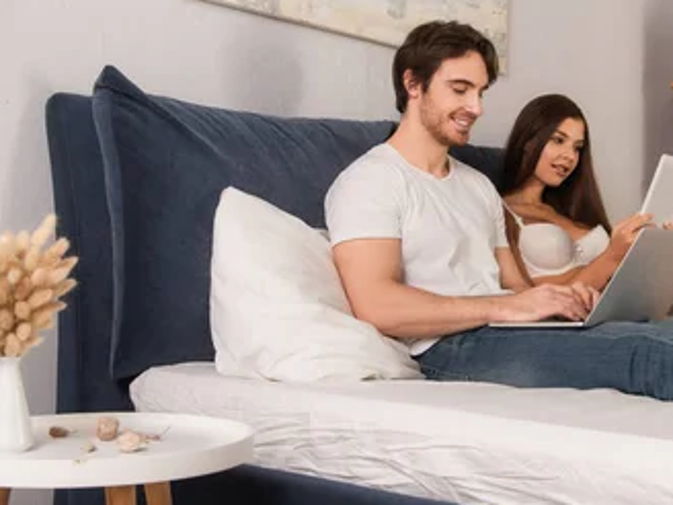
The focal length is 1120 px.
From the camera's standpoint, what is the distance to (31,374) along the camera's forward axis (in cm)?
210

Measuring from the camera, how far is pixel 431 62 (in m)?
2.24

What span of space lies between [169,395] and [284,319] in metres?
0.22

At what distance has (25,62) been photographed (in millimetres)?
2093

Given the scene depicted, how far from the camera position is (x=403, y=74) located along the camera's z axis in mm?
2291

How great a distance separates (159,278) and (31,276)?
56cm

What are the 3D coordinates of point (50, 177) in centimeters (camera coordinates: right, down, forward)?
(-53, -14, 213)

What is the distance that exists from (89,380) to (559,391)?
0.80m

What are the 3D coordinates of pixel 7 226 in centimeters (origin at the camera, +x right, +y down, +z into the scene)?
(-60, -5, 209)

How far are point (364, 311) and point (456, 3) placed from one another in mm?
1350

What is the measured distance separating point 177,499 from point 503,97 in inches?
72.9

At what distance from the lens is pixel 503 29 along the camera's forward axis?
321 centimetres

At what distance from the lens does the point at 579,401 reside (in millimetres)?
1508

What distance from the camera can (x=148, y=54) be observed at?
2295 mm

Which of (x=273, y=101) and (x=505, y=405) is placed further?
(x=273, y=101)

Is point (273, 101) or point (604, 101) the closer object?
point (273, 101)

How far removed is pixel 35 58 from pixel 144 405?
694 millimetres

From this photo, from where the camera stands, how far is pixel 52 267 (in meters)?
1.41

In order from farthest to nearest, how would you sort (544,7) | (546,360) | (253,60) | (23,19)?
(544,7)
(253,60)
(23,19)
(546,360)

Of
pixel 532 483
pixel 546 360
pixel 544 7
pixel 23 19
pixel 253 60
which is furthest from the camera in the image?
pixel 544 7

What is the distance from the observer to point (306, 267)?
6.24 ft

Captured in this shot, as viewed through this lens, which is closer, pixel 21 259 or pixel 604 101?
pixel 21 259

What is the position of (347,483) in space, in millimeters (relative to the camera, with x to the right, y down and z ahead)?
(16, 310, 1511)
